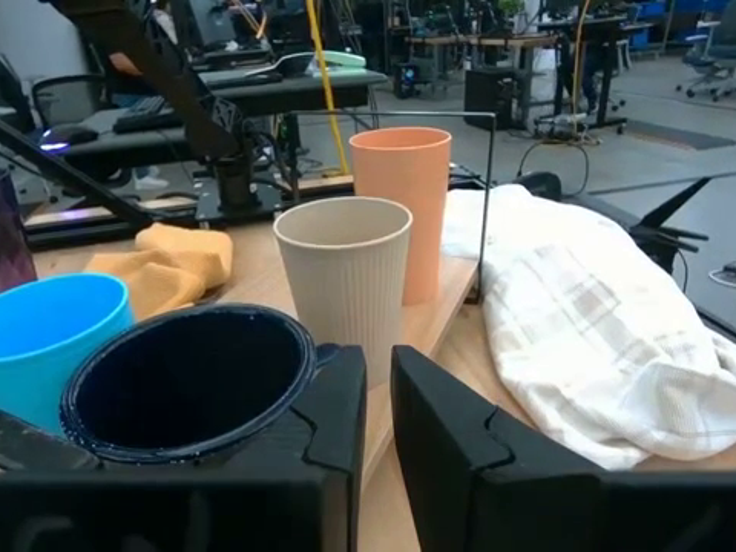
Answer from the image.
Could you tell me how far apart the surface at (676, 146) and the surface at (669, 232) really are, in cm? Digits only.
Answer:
349.9
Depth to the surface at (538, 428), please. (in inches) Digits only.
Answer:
13.2
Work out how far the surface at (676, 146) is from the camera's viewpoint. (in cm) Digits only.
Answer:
387.2
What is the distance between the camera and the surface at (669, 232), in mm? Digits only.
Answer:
981
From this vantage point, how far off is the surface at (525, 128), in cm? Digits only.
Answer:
429.9
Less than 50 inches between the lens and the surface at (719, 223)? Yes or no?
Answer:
No.
